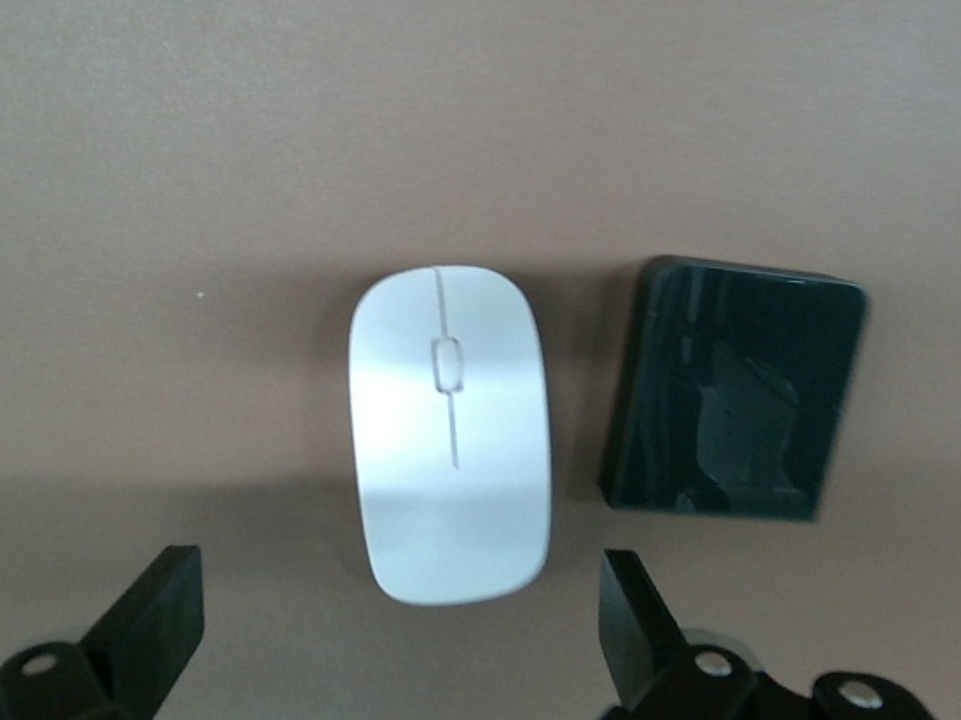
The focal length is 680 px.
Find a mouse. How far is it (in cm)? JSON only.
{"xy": [449, 393], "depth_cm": 20.0}
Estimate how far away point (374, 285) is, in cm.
20.7
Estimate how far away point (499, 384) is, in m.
0.20
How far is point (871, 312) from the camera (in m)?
0.23
